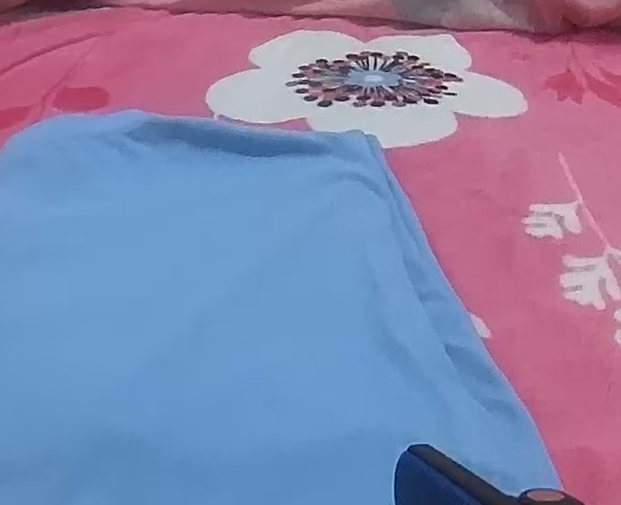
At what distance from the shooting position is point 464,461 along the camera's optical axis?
0.204 m

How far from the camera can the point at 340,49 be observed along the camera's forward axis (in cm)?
60.0

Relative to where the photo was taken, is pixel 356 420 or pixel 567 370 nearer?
pixel 356 420

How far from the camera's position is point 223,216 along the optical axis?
325 mm

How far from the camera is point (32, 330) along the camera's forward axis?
0.249m

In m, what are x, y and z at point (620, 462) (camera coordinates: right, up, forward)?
(0.113, -0.071, 0.219)

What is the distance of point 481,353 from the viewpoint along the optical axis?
0.817ft

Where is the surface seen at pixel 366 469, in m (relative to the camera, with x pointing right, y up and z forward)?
(0.019, -0.065, 0.202)

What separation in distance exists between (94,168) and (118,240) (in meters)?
0.072

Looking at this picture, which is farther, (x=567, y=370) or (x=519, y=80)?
(x=519, y=80)

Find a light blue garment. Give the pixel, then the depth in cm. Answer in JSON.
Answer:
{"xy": [180, 351], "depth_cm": 24.6}

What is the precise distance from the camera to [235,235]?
31.1 centimetres

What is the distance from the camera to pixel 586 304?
29.2 centimetres

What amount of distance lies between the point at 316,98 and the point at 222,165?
0.167 m

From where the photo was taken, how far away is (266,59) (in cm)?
57.9

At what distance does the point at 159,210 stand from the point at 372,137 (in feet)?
0.475

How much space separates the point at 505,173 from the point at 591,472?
0.223m

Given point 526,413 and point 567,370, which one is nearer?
point 526,413
